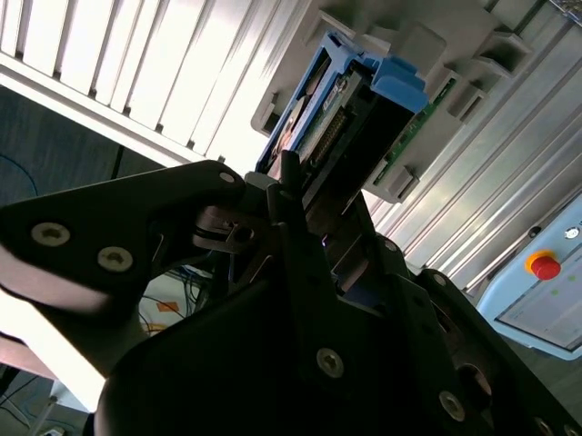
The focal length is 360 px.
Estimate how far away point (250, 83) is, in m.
0.390
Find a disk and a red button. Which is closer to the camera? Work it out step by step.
Disk: pixel (359, 109), depth ≈ 12.6 cm
Red button: pixel (545, 267), depth ≈ 43.0 cm
Comparison: 12.6 < 43.0
Answer: disk
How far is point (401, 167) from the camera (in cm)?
42.0
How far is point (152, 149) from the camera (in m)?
0.432
